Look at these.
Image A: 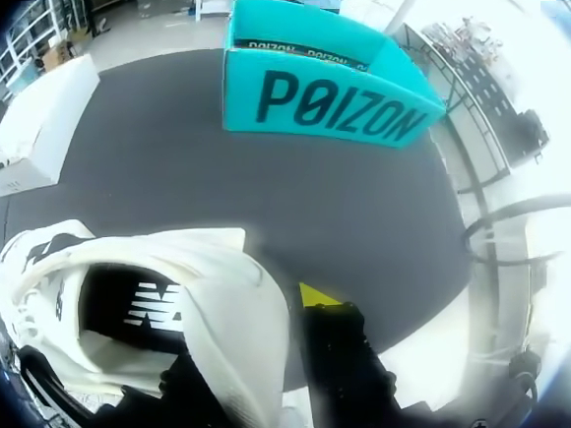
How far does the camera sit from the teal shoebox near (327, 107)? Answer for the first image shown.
Approx. 284 mm.

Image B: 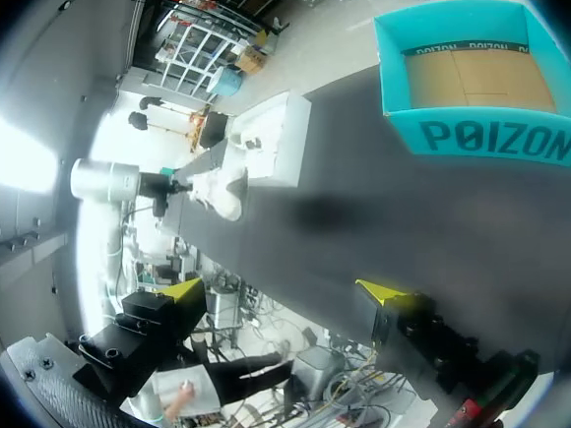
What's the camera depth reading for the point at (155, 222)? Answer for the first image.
Approx. 247 mm.

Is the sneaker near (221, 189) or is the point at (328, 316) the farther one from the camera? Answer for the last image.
The point at (328, 316).

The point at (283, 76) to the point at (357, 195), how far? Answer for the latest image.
Approx. 2417 mm.

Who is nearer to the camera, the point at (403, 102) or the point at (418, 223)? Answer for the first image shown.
The point at (403, 102).

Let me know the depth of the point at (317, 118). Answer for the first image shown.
Approx. 307 mm.

